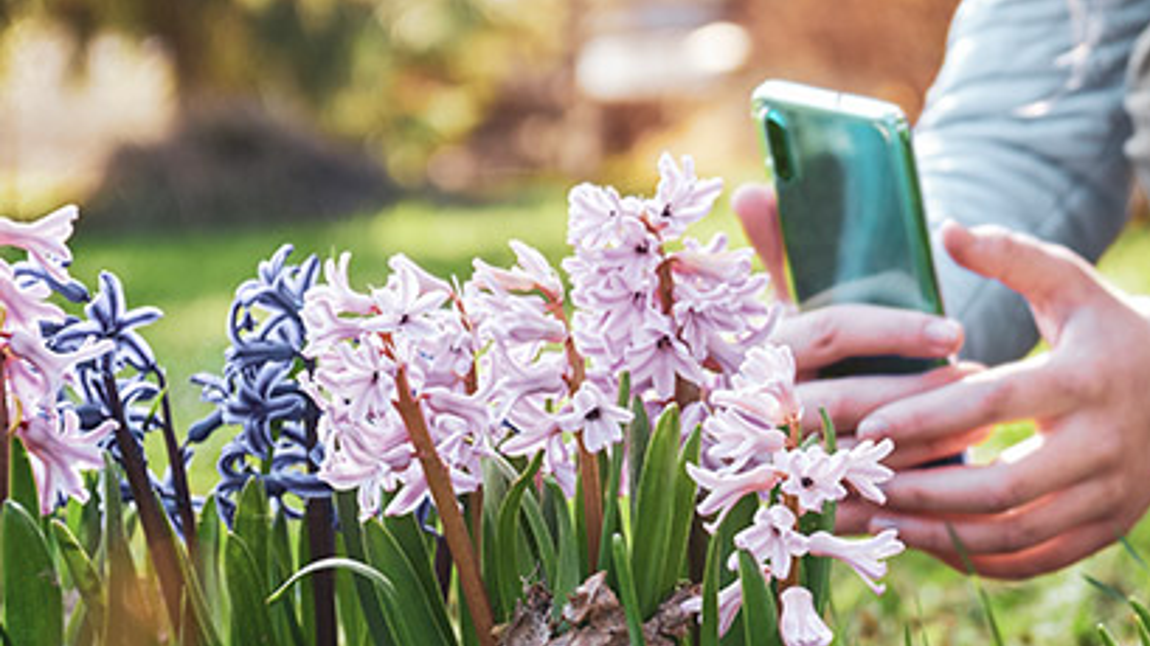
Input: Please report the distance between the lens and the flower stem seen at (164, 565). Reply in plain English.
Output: 35.9 in, roughly.
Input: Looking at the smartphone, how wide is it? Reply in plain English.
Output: 2.6 in wide.
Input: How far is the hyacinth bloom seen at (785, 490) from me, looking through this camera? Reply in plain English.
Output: The depth is 32.1 in.
